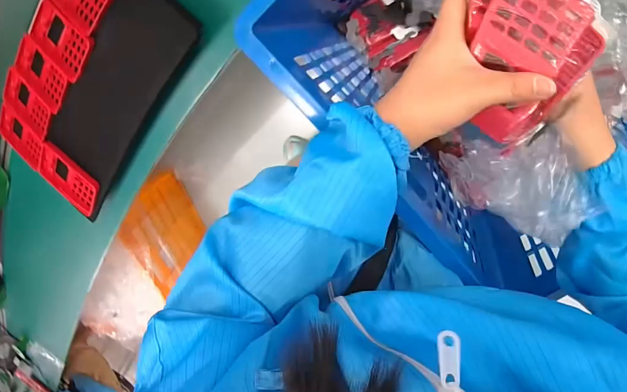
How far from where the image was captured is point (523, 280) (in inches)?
16.65

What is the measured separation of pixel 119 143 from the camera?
1.395 ft

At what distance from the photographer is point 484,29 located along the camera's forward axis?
0.21 meters

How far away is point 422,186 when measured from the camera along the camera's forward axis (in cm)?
43.1

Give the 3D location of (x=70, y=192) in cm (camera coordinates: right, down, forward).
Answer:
(-36.9, -1.6, 46.5)

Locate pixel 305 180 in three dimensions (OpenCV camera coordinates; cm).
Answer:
(-0.5, -1.0, 23.2)

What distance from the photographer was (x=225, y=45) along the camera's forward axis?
392mm

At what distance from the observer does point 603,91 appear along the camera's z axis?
0.43 m

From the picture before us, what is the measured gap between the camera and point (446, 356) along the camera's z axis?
0.458 ft

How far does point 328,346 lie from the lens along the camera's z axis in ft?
0.55

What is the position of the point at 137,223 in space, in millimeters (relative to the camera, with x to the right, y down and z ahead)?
(-615, 79, 1162)

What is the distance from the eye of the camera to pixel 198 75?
41.2 centimetres

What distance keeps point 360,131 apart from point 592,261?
0.750 feet
